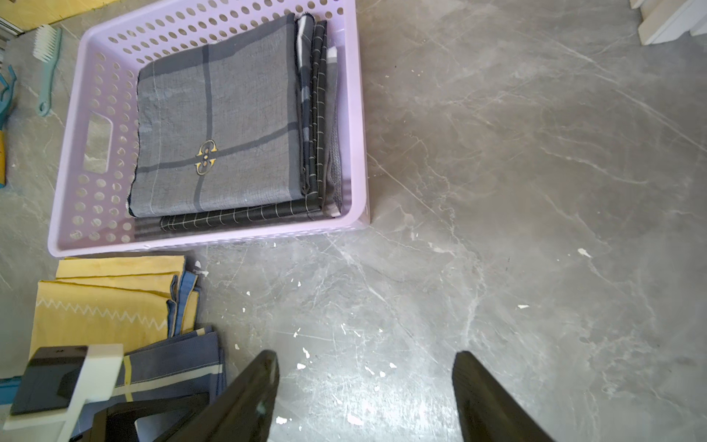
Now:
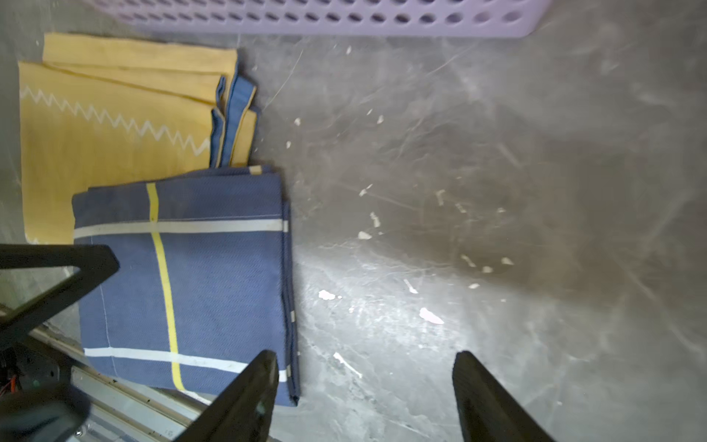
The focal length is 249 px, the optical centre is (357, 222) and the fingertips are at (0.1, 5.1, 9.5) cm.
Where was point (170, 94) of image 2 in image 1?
[140, 291]
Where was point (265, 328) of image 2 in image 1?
out of view
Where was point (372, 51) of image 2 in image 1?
[288, 243]
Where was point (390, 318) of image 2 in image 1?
[328, 428]
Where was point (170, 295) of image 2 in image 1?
out of view
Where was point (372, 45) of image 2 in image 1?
[288, 240]
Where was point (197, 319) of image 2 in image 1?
out of view
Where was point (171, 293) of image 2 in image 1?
out of view
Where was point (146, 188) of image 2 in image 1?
[122, 360]
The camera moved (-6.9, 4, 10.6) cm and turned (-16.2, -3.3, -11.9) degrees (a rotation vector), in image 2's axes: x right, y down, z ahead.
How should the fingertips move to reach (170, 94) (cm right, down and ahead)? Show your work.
Match in image 1: (140, 291)
Lens distortion: small, but non-square pixels can throw off triangulation
Depth ≈ 20.4 cm
Right of the camera ≈ -15.4 cm
Down from the camera ≈ -9.8 cm
From the fingertips = (right, down, depth) − fingertips = (-15.4, -9.8, 20.4) − (0.1, 5.1, 9.5) = (-15.5, -14.9, 10.9) cm
Between the fingers? no
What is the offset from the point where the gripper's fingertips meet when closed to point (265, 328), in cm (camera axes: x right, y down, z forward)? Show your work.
Match in image 1: out of view, so can't triangulate
Depth ≈ 19.5 cm
Right of the camera ≈ -7.3 cm
Down from the camera ≈ 7.8 cm
From the fingertips = (right, down, depth) − fingertips = (-7.3, 7.8, 19.5) − (0.1, 5.1, 9.5) = (-7.4, 2.7, 10.0) cm
Between the fingers? no
